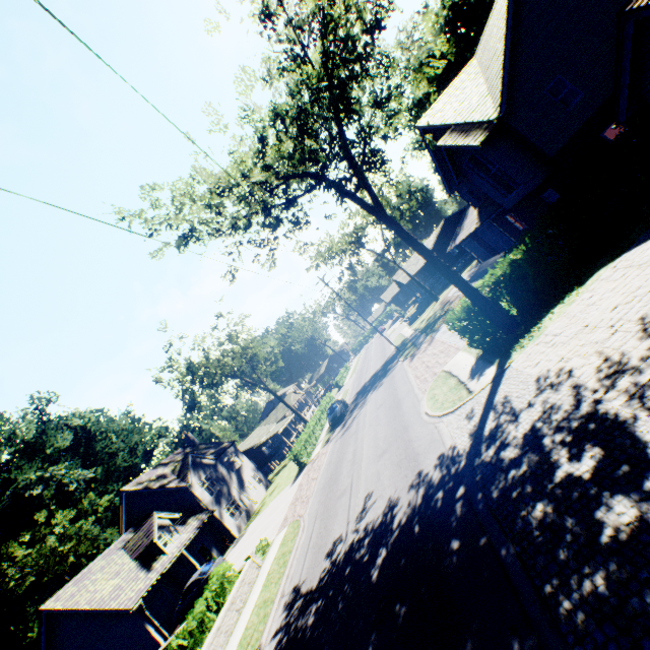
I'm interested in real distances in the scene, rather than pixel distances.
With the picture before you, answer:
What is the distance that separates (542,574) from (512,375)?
6.72 metres

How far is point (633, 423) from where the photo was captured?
19.1ft

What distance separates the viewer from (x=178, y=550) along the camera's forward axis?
83.4ft

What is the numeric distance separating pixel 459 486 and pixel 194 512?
1199 inches

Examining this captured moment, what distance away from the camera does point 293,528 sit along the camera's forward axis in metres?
17.8

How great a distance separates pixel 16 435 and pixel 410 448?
57.3 meters

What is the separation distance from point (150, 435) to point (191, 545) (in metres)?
49.6

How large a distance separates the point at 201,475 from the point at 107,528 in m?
29.9

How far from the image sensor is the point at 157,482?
3209cm

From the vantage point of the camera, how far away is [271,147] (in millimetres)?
14320

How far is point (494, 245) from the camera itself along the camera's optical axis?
2969 centimetres

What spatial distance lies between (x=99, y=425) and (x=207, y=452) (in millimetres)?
34053

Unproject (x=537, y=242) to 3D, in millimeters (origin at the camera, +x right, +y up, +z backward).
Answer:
(8854, 3444, -13523)

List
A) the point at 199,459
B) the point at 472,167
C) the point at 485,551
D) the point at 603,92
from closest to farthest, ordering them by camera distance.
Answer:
the point at 485,551 → the point at 603,92 → the point at 472,167 → the point at 199,459

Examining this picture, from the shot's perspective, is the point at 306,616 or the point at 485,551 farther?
the point at 306,616

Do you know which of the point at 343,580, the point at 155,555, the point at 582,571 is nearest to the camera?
the point at 582,571

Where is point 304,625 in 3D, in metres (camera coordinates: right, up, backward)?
(-0.62, -8.98, -9.73)

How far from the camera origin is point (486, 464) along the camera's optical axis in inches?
325

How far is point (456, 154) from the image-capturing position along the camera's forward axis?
20141 millimetres

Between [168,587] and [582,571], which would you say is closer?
[582,571]

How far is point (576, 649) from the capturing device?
407 centimetres

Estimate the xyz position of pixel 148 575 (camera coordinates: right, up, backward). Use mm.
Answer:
(-12564, -17850, -23172)

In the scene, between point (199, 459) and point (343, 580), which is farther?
point (199, 459)
